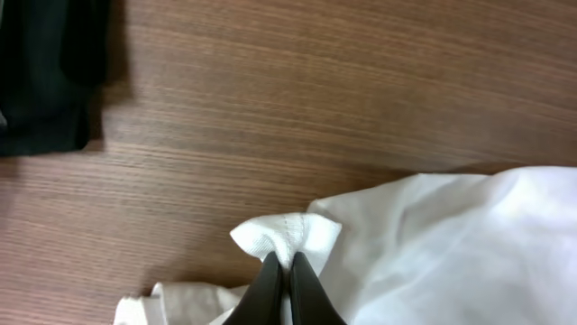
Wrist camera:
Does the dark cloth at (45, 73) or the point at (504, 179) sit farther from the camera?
point at (504, 179)
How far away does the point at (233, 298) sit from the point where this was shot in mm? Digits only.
166
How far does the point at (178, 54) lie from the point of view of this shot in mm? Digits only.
171
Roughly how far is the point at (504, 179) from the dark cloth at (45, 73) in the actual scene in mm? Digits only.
264
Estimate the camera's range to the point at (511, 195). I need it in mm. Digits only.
187
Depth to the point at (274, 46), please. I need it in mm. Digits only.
178
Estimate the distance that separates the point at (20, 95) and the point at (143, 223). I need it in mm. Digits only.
86
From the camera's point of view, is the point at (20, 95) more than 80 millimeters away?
Yes.
